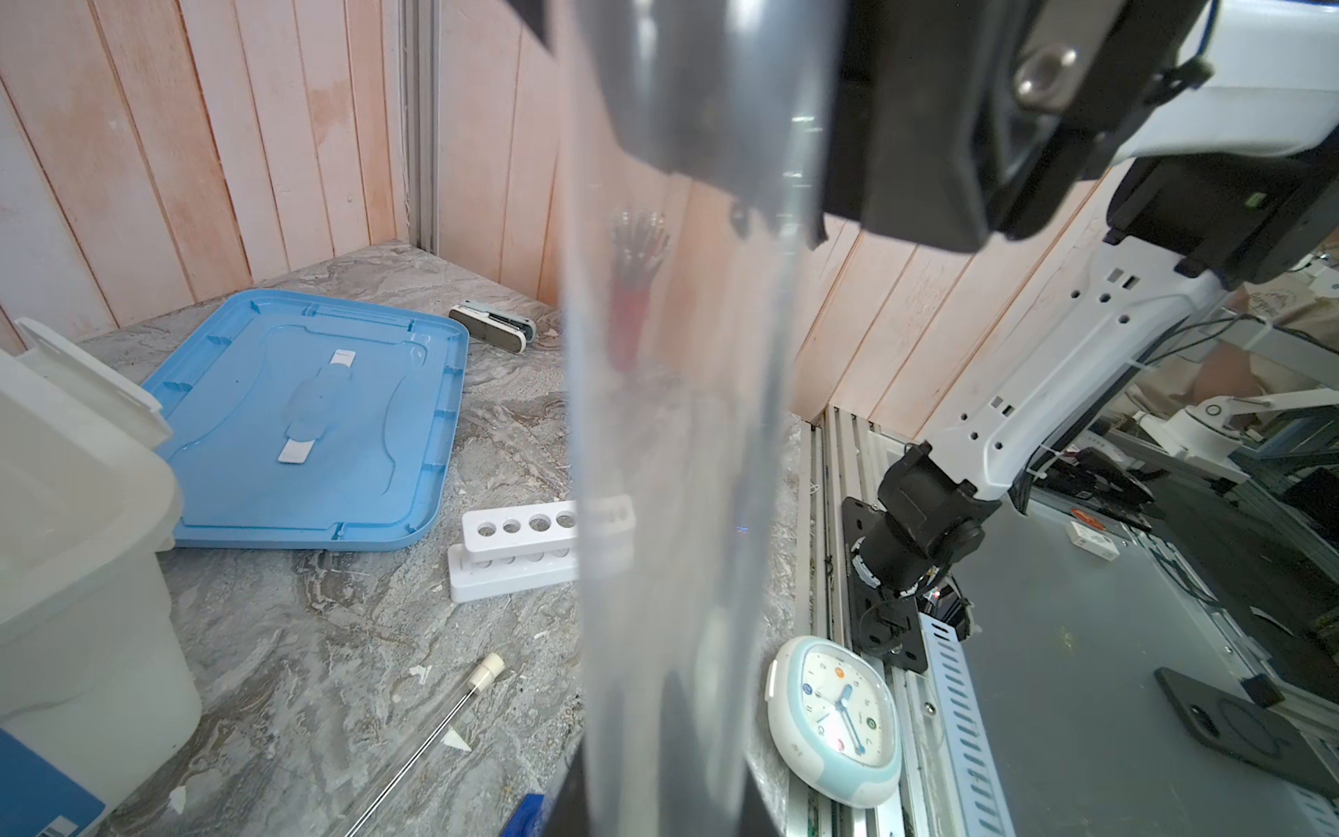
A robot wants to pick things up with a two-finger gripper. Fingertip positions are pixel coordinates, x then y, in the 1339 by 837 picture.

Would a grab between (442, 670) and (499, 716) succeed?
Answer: No

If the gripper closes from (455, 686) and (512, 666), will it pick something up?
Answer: Yes

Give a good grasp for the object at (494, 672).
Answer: [[460, 701], [507, 654]]

